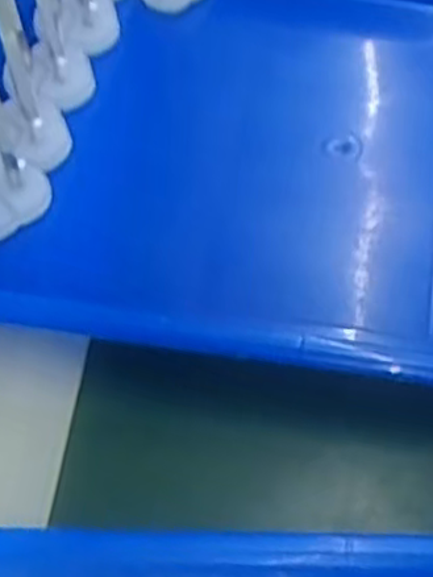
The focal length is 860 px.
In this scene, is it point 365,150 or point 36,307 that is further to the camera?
point 365,150

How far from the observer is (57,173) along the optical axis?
35.9 cm

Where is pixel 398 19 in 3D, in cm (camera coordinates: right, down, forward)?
(9.0, -13.1, 43.3)

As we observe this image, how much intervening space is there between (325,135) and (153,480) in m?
0.170

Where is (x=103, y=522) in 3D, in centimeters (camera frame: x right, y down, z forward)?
(-3.8, 7.8, 28.2)

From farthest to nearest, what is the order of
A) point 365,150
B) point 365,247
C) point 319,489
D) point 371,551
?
point 365,150
point 365,247
point 319,489
point 371,551

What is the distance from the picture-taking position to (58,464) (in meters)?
0.292

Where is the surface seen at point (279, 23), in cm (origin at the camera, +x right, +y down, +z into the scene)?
(3.1, -12.5, 42.8)

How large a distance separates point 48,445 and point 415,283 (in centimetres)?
14.6

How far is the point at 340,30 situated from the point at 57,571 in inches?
11.64

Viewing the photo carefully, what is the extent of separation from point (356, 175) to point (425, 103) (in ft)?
0.190

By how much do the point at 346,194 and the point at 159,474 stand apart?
0.141 meters

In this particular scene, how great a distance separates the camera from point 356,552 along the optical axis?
0.242 m

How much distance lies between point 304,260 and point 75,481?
0.120 metres

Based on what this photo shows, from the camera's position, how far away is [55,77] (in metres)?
0.381

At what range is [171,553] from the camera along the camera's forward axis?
0.247m

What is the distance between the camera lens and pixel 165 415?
305 mm

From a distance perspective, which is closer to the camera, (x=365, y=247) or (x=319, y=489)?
(x=319, y=489)

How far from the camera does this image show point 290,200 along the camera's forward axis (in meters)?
0.355

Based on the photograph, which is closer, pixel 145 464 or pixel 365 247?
pixel 145 464

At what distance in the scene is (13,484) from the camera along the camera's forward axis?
290 mm

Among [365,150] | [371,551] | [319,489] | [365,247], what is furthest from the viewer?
[365,150]

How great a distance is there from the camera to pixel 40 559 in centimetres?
25.1
